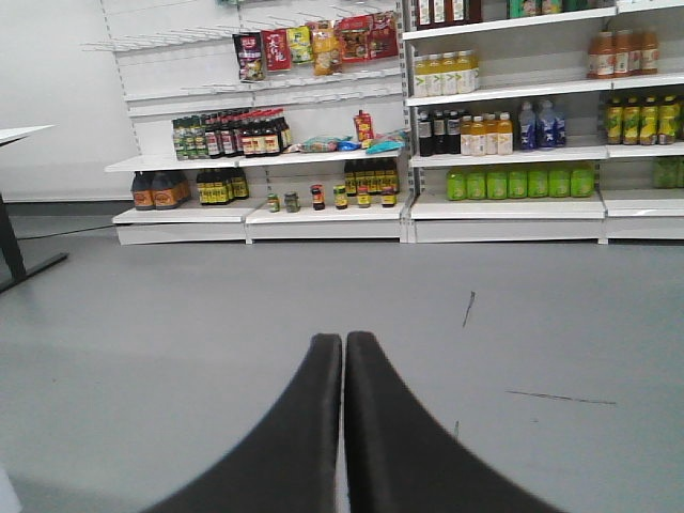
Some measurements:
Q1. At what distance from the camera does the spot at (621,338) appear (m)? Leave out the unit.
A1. 1.72

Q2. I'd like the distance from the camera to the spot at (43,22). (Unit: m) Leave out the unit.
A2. 3.30

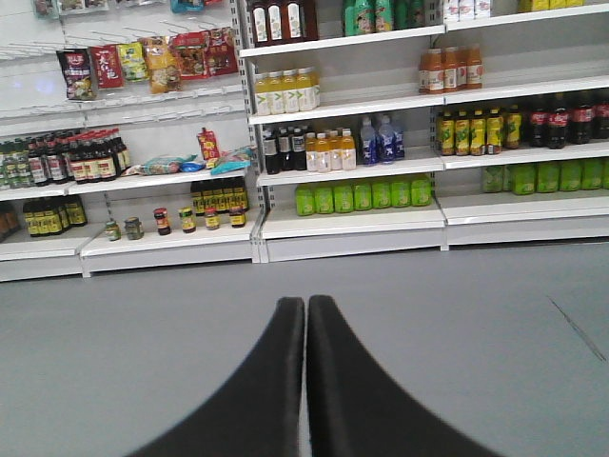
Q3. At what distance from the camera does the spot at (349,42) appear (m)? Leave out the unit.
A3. 2.01

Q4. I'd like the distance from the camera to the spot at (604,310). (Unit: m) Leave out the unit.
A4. 1.66

